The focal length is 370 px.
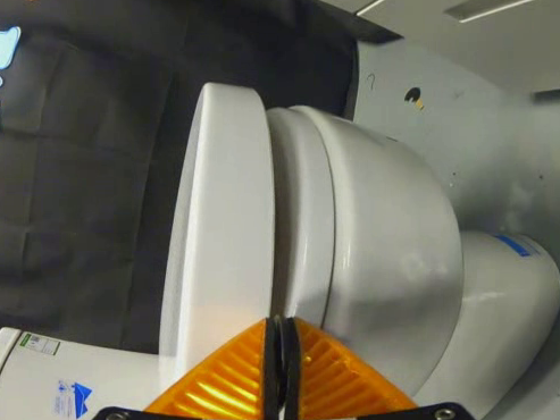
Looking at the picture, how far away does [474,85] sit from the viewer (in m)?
0.54

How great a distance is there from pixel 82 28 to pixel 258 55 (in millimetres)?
549

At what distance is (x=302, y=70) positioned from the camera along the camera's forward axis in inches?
38.59

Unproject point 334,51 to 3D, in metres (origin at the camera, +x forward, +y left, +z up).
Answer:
(0.983, -0.159, 0.525)

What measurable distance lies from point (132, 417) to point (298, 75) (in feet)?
3.40

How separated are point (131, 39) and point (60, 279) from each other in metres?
0.85

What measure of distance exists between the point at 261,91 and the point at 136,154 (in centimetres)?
40.1

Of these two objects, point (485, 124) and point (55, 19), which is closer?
point (485, 124)

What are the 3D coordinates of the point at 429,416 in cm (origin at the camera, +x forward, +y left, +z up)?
(7.2, -3.5, -5.9)

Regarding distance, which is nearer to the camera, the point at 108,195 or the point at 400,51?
the point at 400,51

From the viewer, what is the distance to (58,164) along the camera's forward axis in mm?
935

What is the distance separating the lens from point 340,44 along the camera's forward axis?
980mm

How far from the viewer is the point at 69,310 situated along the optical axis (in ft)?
3.31

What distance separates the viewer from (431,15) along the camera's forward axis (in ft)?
0.87

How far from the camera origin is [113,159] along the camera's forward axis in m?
0.95

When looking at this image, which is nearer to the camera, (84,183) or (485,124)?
(485,124)

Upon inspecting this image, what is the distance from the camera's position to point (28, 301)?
3.228 feet

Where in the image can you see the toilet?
[334,219]
